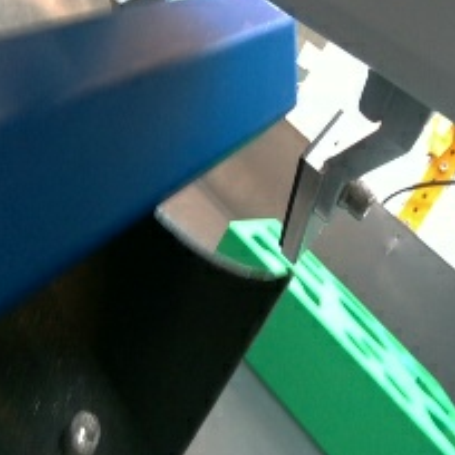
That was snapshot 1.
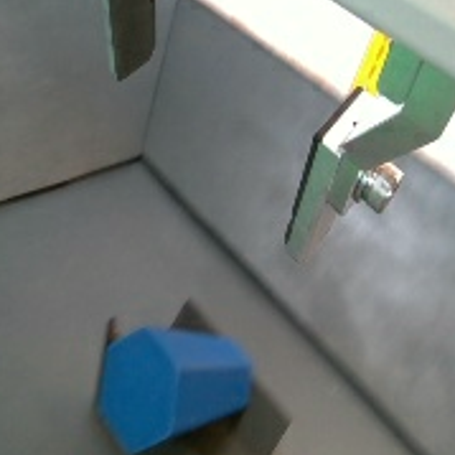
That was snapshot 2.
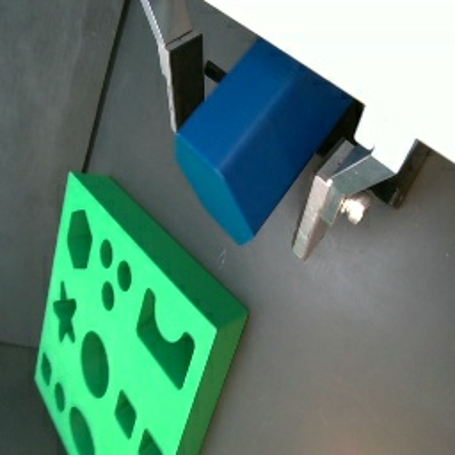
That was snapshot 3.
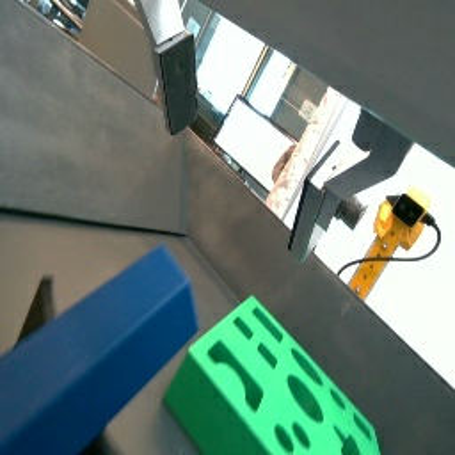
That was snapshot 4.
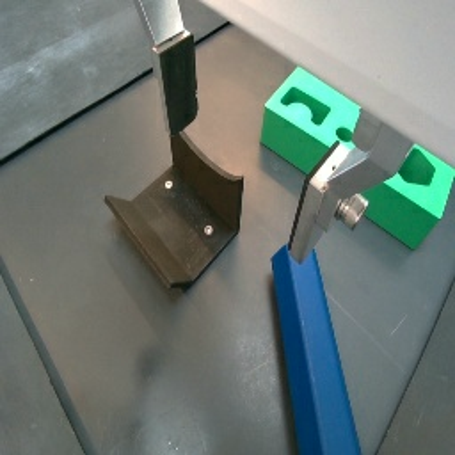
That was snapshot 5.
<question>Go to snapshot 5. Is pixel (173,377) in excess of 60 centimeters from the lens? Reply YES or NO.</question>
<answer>NO</answer>
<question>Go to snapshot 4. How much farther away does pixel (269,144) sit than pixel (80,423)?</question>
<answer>The gap is 158.6 centimeters.</answer>
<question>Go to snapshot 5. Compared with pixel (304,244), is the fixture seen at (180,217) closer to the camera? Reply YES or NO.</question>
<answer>NO</answer>
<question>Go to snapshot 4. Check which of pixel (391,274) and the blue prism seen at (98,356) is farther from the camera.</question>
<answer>Pixel (391,274) is the more distant one.</answer>
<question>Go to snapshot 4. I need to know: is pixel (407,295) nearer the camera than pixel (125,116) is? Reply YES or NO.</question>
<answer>NO</answer>
